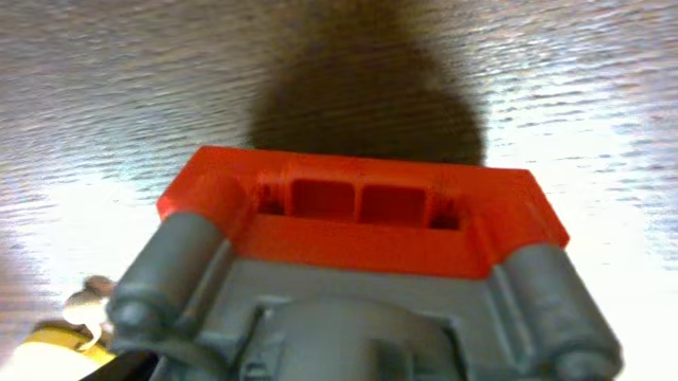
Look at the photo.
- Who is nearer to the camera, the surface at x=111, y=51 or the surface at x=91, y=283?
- The surface at x=111, y=51
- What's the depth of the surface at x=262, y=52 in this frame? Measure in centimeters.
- 7.8 cm
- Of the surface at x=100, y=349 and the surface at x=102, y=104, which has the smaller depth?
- The surface at x=102, y=104
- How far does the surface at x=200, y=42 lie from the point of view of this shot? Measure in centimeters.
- 7.8 cm
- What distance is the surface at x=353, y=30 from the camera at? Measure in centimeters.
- 7.3 cm
